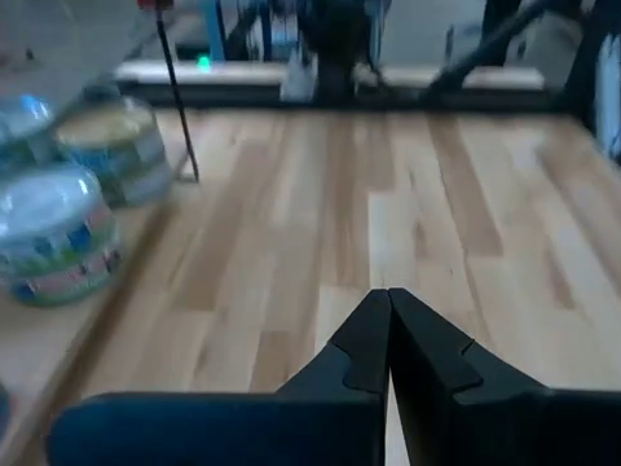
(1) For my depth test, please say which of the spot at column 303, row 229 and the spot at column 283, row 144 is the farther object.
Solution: Of the pair the spot at column 303, row 229 and the spot at column 283, row 144, the one farther out is the spot at column 283, row 144.
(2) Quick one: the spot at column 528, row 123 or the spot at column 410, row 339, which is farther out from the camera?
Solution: Of the spot at column 410, row 339 and the spot at column 528, row 123, the one with the larger depth is the spot at column 528, row 123.
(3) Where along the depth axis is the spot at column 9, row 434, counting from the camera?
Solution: Seen from the camera, the spot at column 9, row 434 lies at a depth of 24.8 centimeters.
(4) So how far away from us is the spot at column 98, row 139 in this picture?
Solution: The spot at column 98, row 139 lies at roughly 37.2 centimeters from the camera.
